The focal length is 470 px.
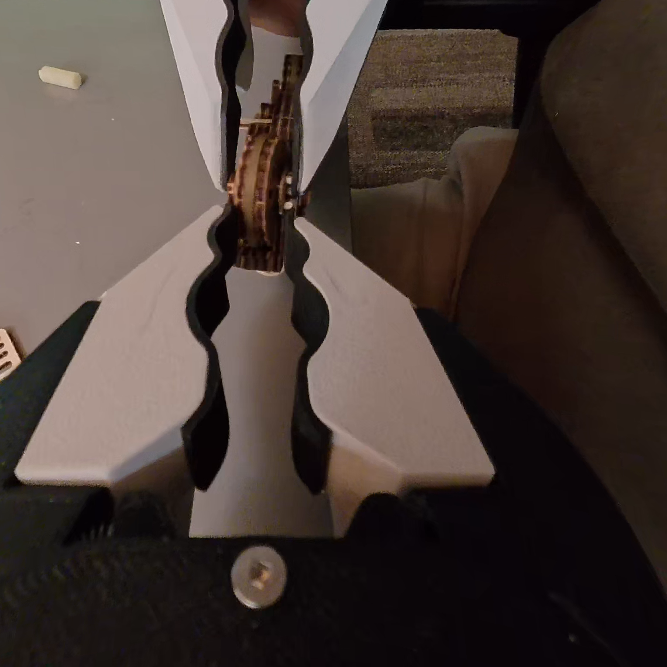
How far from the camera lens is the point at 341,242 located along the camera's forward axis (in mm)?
209

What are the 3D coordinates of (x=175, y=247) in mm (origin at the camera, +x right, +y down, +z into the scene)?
(-37, -21, 104)

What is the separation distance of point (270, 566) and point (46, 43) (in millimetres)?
355

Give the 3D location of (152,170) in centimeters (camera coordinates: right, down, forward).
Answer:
(-9.4, -8.5, 22.3)

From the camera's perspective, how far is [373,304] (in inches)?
3.81

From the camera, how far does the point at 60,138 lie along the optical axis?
231mm

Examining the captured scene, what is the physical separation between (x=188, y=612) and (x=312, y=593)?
13mm

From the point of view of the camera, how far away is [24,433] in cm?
6.7

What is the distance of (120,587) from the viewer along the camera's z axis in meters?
0.052

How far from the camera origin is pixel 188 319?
0.288ft

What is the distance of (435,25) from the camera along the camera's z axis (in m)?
0.261

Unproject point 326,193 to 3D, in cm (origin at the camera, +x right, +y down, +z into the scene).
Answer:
(-0.4, -6.9, 22.0)

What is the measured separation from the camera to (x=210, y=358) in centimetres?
8.1

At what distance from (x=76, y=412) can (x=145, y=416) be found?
1.1 cm

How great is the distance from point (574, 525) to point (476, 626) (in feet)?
0.071

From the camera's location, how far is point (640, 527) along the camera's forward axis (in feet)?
0.471
